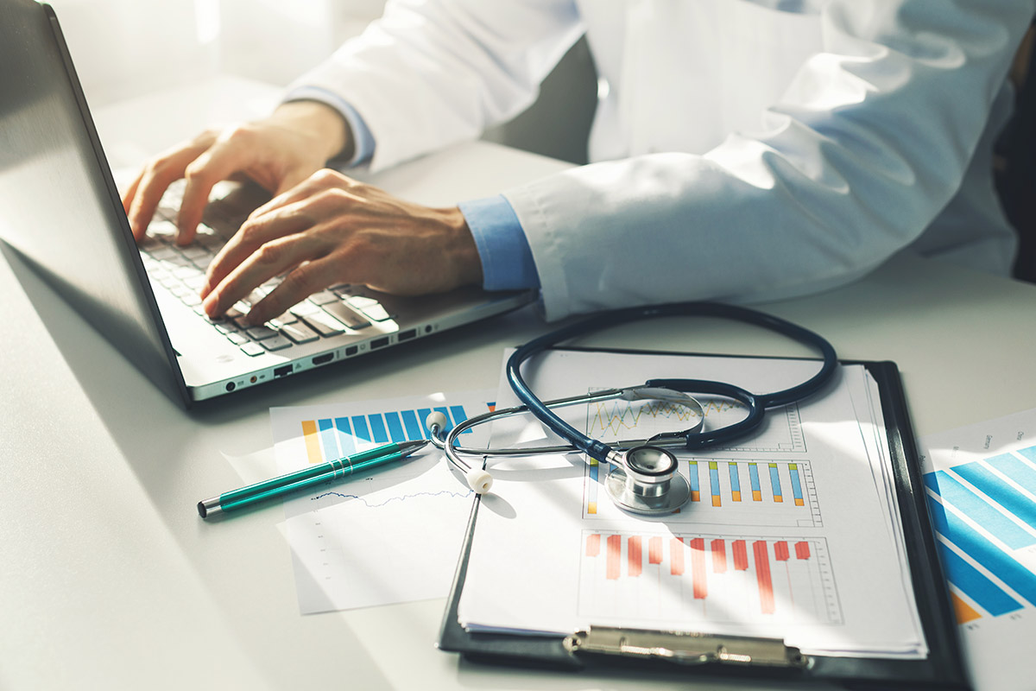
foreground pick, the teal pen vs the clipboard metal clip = The clipboard metal clip.
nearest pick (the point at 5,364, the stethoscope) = The stethoscope.
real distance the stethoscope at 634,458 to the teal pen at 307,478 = 18.9 centimeters.
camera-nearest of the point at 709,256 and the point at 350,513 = The point at 350,513.
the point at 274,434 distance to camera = 77.9 centimeters.
